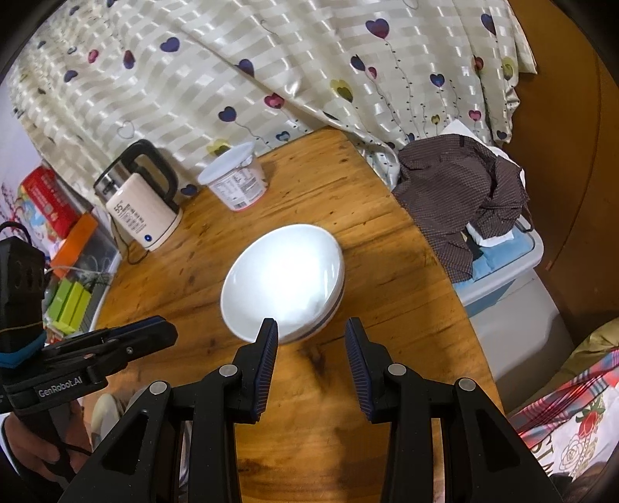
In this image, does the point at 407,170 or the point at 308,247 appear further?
the point at 407,170

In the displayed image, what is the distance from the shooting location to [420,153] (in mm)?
538

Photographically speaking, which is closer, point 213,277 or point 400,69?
point 213,277

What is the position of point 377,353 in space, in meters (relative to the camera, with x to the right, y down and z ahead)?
(0.028, 0.037, 0.089)

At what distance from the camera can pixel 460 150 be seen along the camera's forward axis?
47.0 cm

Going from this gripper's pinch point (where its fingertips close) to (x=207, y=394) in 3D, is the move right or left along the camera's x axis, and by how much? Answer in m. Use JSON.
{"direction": "left", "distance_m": 0.034}

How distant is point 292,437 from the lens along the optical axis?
0.160 m

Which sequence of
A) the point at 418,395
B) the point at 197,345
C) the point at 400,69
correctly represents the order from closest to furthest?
1. the point at 418,395
2. the point at 197,345
3. the point at 400,69

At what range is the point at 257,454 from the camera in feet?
0.518

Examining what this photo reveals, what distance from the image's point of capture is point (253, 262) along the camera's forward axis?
0.730ft

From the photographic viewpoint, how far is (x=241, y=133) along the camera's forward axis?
55.1 centimetres

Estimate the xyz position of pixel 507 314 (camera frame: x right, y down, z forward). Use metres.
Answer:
(0.749, 0.195, 0.649)

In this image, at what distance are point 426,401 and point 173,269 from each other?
1.480ft

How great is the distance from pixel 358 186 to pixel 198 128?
1.588 feet

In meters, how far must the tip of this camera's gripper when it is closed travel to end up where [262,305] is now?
0.089

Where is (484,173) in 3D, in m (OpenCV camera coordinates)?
(0.415, -0.211, 0.422)

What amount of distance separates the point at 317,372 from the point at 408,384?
0.447 ft

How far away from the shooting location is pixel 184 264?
15.43 inches

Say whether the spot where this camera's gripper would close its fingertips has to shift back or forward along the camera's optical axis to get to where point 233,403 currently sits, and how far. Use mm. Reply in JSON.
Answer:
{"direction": "back", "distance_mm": 64}

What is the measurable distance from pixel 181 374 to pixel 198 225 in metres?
0.318

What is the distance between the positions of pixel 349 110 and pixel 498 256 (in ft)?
1.756

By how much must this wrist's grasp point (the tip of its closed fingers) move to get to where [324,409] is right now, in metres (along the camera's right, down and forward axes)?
(0.011, 0.083, 0.038)

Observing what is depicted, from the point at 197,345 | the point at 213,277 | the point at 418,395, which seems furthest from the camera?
the point at 213,277

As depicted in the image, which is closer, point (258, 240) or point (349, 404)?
point (349, 404)

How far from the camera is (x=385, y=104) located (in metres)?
0.481

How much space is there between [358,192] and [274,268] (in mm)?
168

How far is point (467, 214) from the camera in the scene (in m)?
0.471
